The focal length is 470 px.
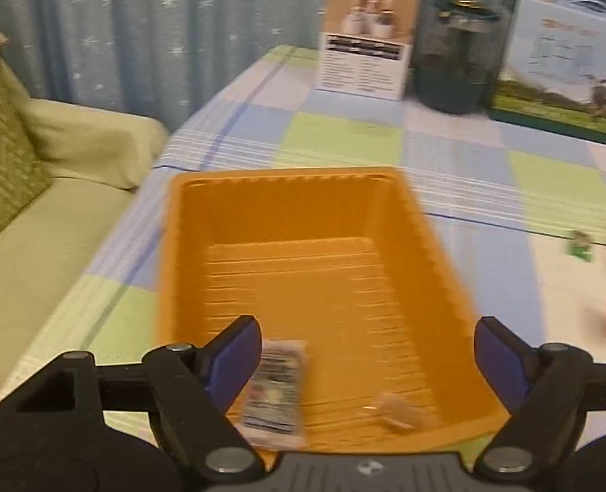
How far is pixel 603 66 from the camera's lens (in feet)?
1.857

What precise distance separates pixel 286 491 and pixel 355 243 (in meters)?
0.402

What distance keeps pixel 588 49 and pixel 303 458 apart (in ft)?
2.358

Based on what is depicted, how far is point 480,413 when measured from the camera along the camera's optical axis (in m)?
0.278

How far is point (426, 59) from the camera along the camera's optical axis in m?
0.644

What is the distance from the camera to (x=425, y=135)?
2.026 feet

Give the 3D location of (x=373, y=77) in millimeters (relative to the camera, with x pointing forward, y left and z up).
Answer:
(673, -102, 253)

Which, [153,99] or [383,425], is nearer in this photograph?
[383,425]

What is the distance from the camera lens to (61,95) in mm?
1125

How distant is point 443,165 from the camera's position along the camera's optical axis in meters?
0.562

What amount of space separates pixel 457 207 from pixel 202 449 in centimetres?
48.2

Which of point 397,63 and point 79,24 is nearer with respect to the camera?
point 397,63

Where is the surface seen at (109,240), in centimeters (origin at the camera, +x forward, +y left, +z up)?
(44.0, 19.1, 0.2)

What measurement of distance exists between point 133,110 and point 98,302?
0.890 meters

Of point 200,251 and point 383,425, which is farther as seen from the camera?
point 200,251

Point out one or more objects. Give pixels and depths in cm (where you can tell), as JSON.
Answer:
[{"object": "grey-and-white snack packet", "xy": [274, 395], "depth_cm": 30.6}, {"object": "small tan snack", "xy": [399, 414], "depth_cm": 31.1}, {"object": "white box", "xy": [369, 31], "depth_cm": 62.8}, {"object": "blue carry-box", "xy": [579, 63], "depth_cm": 57.6}, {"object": "dark jar", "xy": [458, 56], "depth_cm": 62.4}, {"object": "orange tray", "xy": [192, 252]}]

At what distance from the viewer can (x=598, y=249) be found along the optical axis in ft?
1.504

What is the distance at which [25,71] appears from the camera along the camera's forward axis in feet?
3.553
